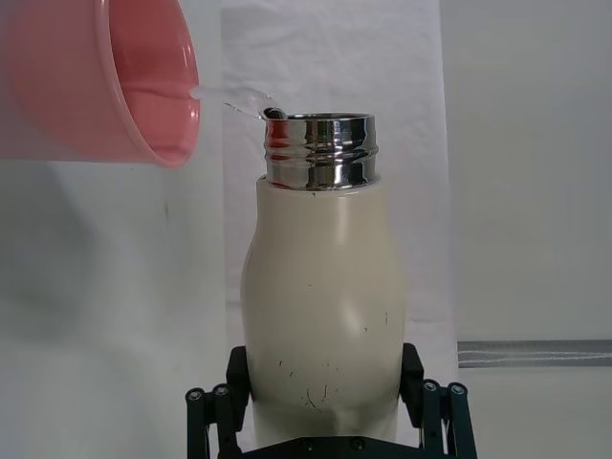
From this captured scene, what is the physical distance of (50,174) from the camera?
185 millimetres

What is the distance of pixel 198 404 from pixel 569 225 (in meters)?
0.833

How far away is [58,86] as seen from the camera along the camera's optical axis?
0.101 metres

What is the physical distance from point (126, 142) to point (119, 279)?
156 mm

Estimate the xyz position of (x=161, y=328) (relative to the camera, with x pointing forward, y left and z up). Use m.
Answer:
(0.296, 0.117, -0.073)

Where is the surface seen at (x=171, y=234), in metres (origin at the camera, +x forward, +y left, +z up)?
(0.323, 0.118, 0.001)

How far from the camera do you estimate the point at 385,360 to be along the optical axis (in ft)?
0.473

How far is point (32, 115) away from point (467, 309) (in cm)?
77.8

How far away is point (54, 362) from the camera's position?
0.601 ft

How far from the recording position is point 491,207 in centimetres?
76.6

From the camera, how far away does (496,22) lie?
770 mm

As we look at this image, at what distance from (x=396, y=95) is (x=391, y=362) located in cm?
47.5

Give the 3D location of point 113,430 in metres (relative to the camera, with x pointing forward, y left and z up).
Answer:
(0.228, 0.120, -0.120)

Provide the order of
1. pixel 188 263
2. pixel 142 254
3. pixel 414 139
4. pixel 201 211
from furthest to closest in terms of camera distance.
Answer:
pixel 414 139 > pixel 201 211 > pixel 188 263 > pixel 142 254

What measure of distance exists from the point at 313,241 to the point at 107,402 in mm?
184

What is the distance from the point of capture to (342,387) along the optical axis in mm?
140

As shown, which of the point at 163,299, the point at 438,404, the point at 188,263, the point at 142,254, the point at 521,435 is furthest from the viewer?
the point at 521,435

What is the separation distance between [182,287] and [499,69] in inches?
30.39

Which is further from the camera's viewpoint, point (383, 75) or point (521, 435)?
point (521, 435)

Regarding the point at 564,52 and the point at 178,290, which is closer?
the point at 178,290

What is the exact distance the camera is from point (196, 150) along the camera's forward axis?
38.7cm

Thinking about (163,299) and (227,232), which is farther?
(227,232)

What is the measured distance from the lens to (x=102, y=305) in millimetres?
223
